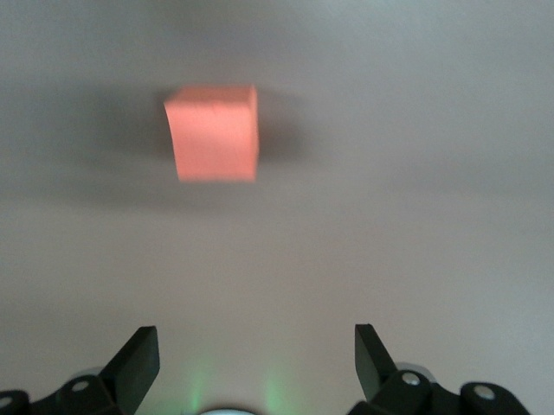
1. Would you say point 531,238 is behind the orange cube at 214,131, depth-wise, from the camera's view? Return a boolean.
true
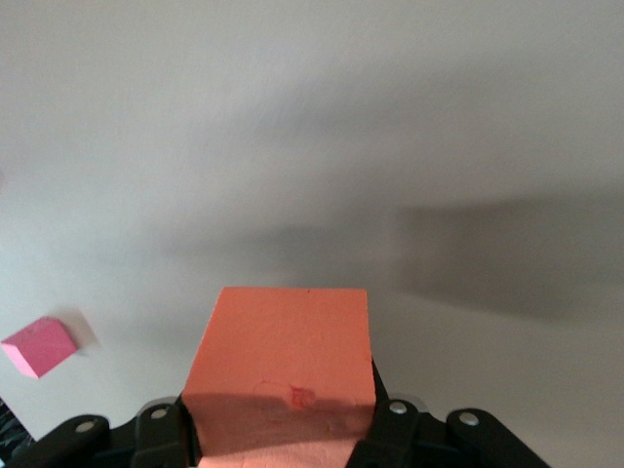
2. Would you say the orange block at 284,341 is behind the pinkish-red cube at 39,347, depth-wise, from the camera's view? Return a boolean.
false
